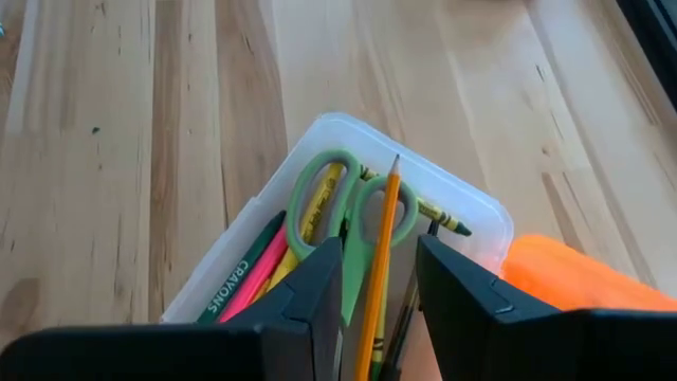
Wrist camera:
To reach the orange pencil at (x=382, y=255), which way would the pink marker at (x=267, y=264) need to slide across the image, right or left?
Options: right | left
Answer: right
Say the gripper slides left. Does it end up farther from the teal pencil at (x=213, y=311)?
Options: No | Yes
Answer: No
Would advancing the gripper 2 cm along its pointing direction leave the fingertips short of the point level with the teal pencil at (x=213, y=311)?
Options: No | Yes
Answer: Yes
